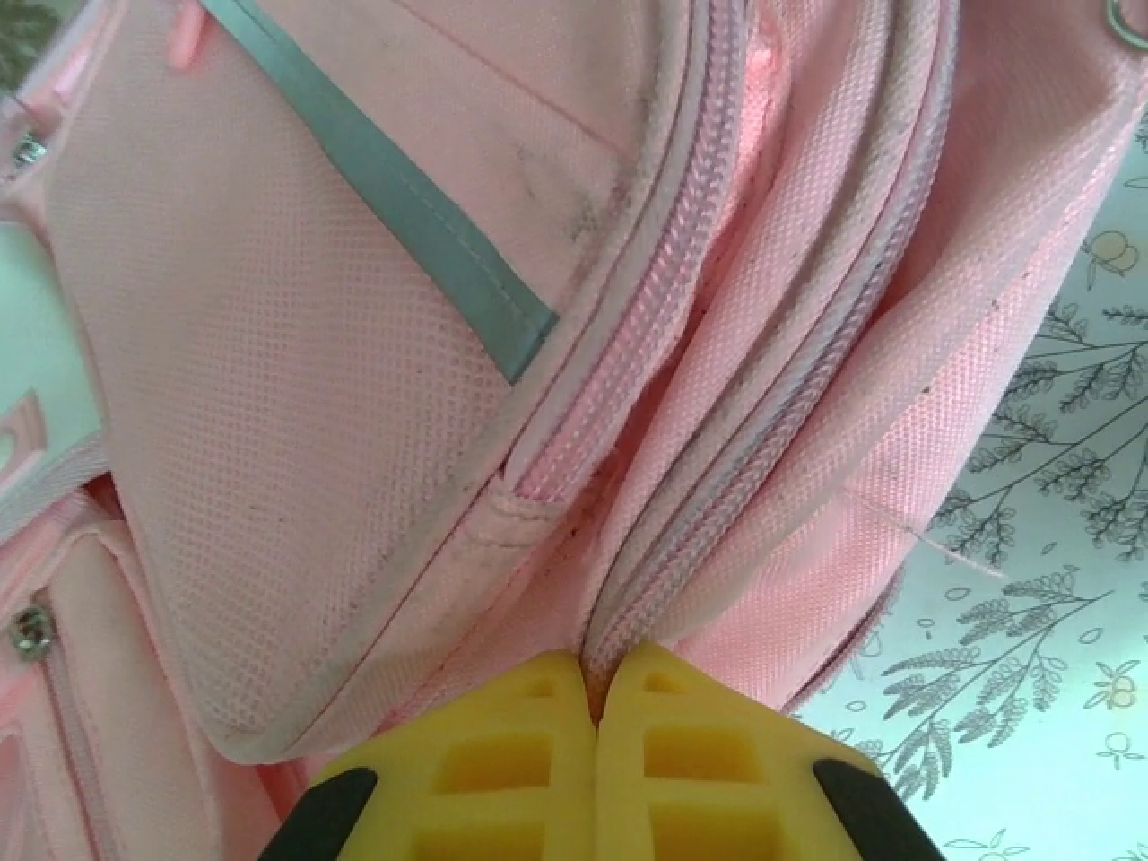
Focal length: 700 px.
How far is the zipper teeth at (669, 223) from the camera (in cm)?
8.5
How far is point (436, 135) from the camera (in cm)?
10.7
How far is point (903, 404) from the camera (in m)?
0.091
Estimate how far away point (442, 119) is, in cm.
10.7
